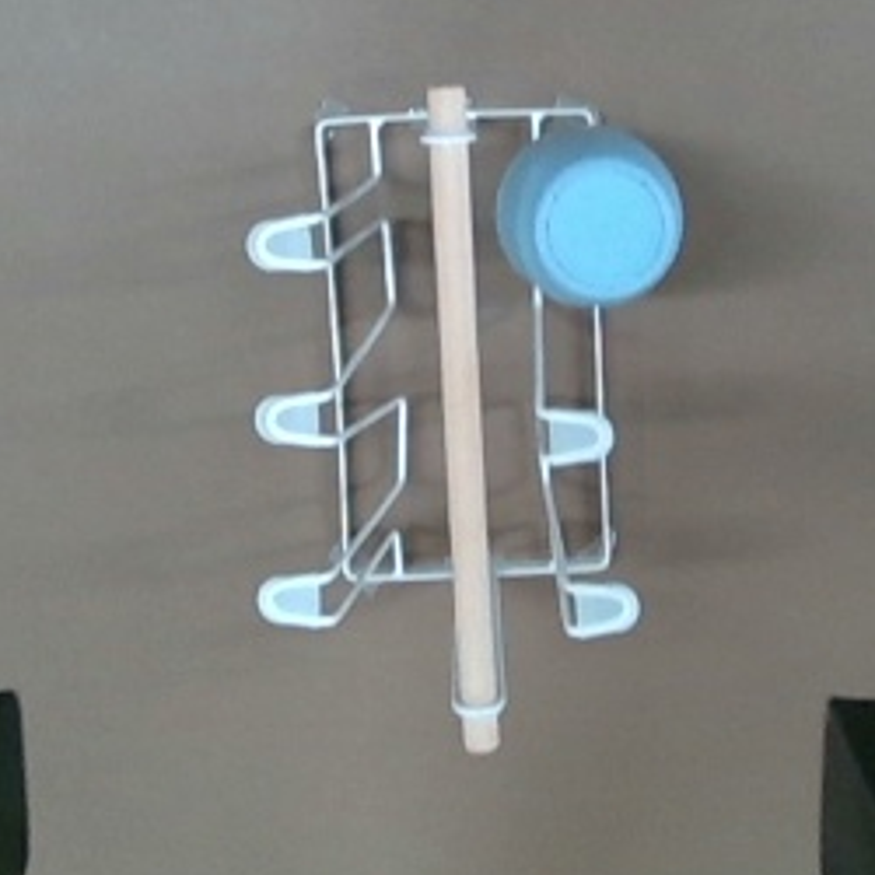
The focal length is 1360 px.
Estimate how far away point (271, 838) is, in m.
0.70
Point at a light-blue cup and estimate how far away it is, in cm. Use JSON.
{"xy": [586, 197], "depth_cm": 49.9}
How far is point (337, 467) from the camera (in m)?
0.68
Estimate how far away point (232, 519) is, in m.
0.68
